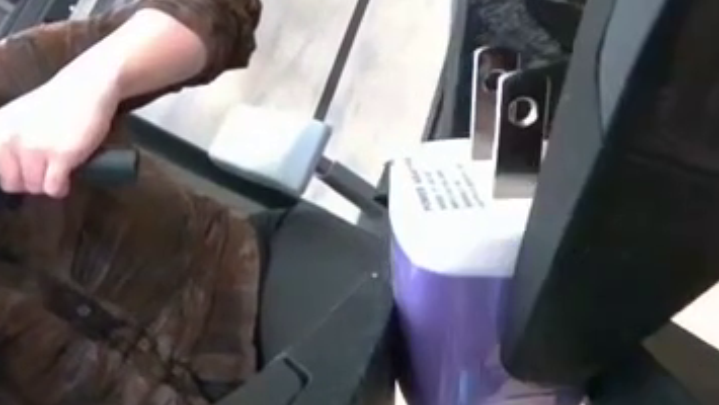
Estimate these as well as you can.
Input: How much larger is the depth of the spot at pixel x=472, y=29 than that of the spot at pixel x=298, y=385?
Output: 3.0 centimeters.
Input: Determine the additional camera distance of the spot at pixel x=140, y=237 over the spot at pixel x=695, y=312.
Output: 48.7 centimeters.
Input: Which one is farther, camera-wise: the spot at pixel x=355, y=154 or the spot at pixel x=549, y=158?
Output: The spot at pixel x=355, y=154.
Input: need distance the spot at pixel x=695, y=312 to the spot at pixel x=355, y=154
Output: 167.1 centimeters.
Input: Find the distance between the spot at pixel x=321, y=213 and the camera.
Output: 91.1 centimeters.
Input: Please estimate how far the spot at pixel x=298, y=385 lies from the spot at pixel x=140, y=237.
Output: 69.0 centimeters.
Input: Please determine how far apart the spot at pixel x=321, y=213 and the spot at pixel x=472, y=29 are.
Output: 81.5 centimeters.
